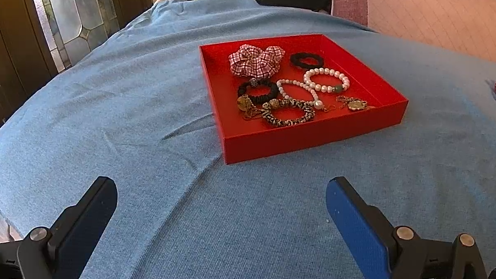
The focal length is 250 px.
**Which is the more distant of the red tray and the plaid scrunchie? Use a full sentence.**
Between the plaid scrunchie and the red tray, the one that lies farther from the camera is the plaid scrunchie.

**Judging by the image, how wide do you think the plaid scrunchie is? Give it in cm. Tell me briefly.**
The breadth of the plaid scrunchie is about 8 centimeters.

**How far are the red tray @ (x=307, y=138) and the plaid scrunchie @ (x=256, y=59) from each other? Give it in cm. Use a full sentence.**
The real-world distance between the red tray and the plaid scrunchie is approximately 17 centimeters.

